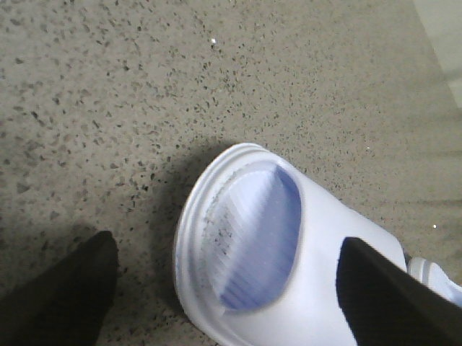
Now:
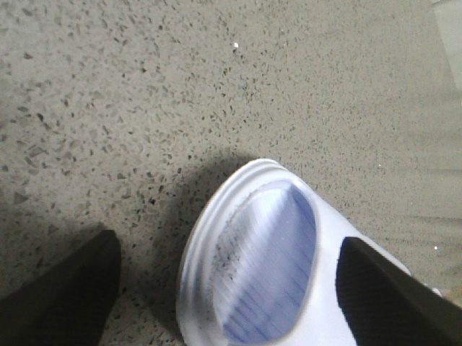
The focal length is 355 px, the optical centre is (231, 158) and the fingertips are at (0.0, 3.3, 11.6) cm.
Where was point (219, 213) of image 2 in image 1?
[205, 191]
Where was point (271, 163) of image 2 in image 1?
[254, 147]
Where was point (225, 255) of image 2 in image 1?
[216, 231]
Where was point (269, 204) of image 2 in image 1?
[256, 184]
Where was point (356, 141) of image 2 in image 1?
[341, 126]
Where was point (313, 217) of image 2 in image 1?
[299, 193]
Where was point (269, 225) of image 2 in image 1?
[258, 204]
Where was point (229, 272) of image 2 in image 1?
[222, 247]
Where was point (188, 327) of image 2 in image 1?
[186, 296]
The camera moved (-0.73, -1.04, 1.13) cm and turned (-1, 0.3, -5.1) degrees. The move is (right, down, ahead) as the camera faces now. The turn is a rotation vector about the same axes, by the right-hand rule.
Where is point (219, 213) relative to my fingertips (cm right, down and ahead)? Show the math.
Same point in image 1: (205, 191)
Lens distortion: small
Corrected for the turn = (205, 191) rotated by (1, -0.3, 5.1) degrees = (201, 182)
Disparity in y = 182 - 213 = -31 px
Pixels from centre = 182 - 158 = 24 px
Depth = (focal length · move down - pixels from centre · move ahead) / disparity = (355 · (-1.04) - 24 · 1.13) / (-31) = (-369.2 - 27.12) / (-31) = -396.32 / (-31) = 12.8 cm
Right of the camera = (x - centre x) · depth / focal length = (219 - 231) · 12.8 / 355 = -0.4 cm
Down from the camera = (y - centre y) · depth / focal length = (213 - 158) · 12.8 / 355 = 2.0 cm
From the fingertips = (right, down, depth) - fingertips = (-0.4, 2.0, 12.8) - (0.0, 3.3, 11.6) = (-0.4, -1.3, 1.2) cm
Is that point where the fingertips would close? no
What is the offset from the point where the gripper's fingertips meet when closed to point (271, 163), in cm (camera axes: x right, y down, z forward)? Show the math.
Same point in image 1: (254, 147)
Lens distortion: small
Corrected for the turn = (254, 147) rotated by (1, -0.3, 5.1) degrees = (253, 143)
Disparity in y = 143 - 163 = -20 px
Pixels from centre = 143 - 158 = -15 px
Depth = (focal length · move down - pixels from centre · move ahead) / disparity = (355 · (-1.04) - (-15) · 1.13) / (-20) = (-369.2 - (-16.95)) / (-20) = -352.25 / (-20) = 17.6 cm
Right of the camera = (x - centre x) · depth / focal length = (271 - 231) · 17.6 / 355 = 2.0 cm
Down from the camera = (y - centre y) · depth / focal length = (163 - 158) · 17.6 / 355 = 0.2 cm
From the fingertips = (right, down, depth) - fingertips = (2.0, 0.2, 17.6) - (0.0, 3.3, 11.6) = (2.0, -3.1, 6.0) cm
Is that point where the fingertips would close? no
